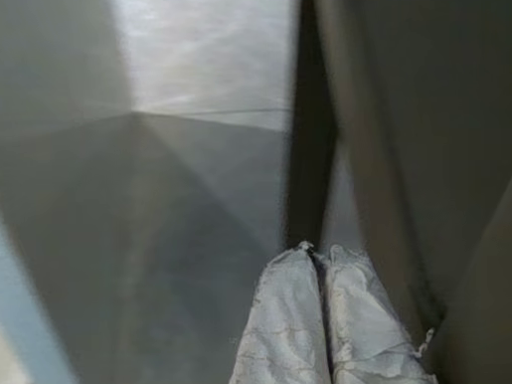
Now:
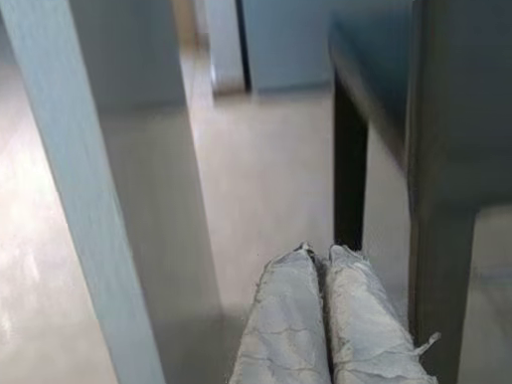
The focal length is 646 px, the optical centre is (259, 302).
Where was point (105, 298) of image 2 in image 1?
out of view
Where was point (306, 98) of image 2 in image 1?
out of view
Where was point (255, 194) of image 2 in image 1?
out of view
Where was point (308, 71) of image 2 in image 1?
out of view
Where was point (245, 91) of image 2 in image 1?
out of view
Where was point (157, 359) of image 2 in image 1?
out of view
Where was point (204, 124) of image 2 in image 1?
out of view
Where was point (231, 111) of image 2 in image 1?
out of view
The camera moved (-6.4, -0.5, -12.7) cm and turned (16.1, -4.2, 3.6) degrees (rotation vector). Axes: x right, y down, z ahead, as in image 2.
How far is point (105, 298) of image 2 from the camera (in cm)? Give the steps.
Match in image 1: out of view, so can't triangulate
Estimated depth ≈ 49.9 cm
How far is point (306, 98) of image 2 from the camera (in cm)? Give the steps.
Match in image 1: out of view, so can't triangulate
Estimated depth ≈ 217.5 cm
